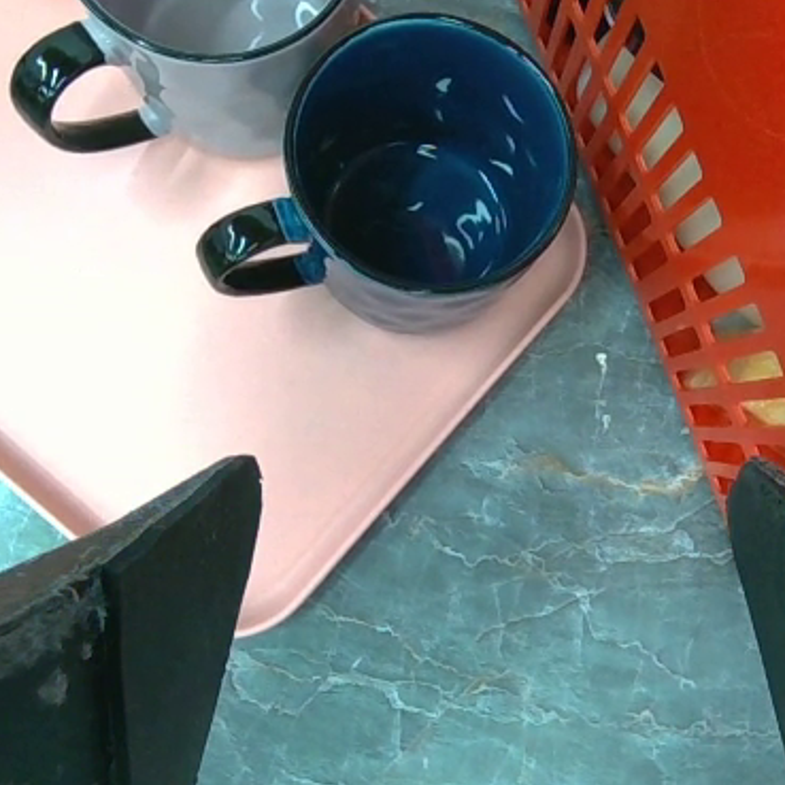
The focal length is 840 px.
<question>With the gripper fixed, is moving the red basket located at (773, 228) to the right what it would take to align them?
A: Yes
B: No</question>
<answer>B</answer>
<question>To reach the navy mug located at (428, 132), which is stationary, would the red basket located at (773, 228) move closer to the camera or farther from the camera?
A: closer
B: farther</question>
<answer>B</answer>
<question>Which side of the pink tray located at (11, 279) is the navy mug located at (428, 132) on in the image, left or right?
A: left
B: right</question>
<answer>B</answer>
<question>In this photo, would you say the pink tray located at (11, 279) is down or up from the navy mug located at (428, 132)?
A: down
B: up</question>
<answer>A</answer>
